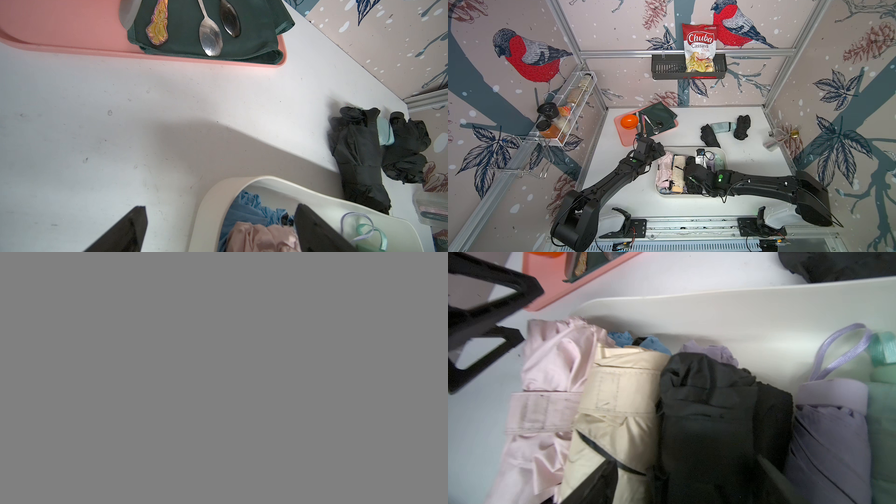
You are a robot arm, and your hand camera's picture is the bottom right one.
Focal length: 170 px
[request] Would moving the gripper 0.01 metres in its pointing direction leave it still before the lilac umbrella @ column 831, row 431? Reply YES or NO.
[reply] YES.
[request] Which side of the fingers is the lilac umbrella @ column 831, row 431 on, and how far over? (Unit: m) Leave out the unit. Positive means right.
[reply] 0.106
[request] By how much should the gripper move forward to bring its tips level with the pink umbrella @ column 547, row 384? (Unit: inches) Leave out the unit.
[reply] 2.3
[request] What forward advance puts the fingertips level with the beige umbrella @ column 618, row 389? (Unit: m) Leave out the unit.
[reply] 0.036
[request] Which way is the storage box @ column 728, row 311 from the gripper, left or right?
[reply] right
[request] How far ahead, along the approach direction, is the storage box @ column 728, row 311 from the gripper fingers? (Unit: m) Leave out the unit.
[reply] 0.127
